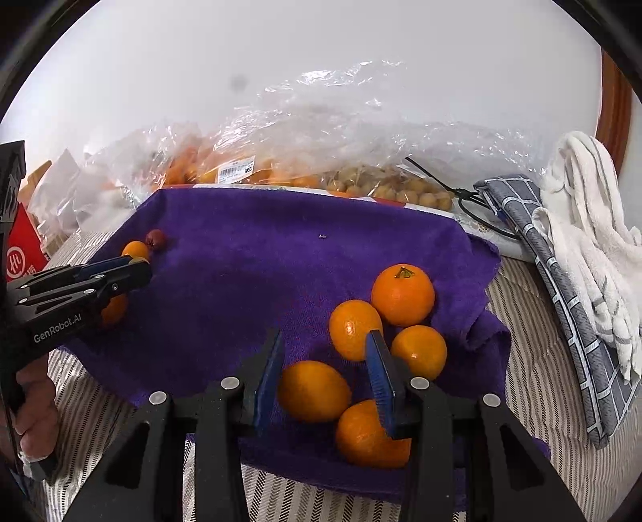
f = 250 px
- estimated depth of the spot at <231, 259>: 202 millimetres
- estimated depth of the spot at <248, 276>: 190 millimetres
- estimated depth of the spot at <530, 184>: 217 millimetres
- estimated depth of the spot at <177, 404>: 66 millimetres
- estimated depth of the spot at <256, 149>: 286 millimetres
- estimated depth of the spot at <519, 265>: 218 millimetres
